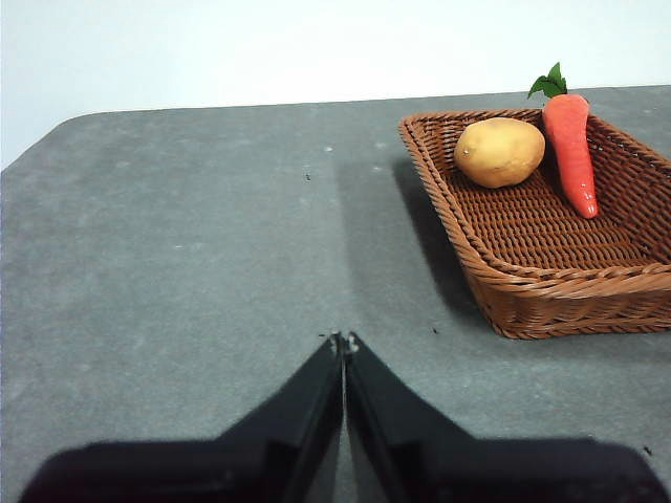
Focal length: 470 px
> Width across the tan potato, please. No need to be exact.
7 cm
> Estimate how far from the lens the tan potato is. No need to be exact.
41 cm
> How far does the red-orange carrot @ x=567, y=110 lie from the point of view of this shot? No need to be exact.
44 cm
